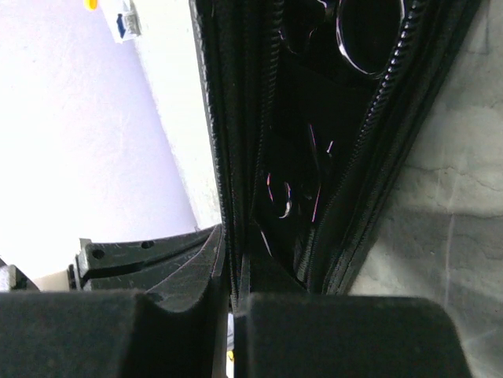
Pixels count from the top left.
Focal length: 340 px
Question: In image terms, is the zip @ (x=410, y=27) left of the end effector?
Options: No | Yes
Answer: No

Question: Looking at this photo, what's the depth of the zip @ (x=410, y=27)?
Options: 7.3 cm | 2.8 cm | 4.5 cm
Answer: 7.3 cm

